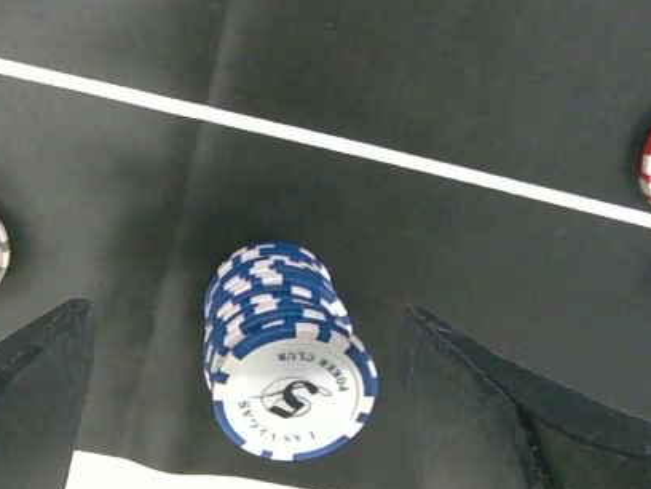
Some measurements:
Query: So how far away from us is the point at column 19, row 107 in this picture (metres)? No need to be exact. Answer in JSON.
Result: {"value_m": 0.17}
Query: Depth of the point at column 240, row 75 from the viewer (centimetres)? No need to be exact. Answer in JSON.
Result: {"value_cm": 17}
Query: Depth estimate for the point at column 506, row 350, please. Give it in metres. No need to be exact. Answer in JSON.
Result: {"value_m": 0.22}
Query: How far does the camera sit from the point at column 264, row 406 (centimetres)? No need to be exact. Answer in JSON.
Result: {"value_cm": 15}
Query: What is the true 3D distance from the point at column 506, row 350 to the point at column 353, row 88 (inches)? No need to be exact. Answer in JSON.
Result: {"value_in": 4}
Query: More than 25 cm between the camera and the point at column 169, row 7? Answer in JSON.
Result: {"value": false}
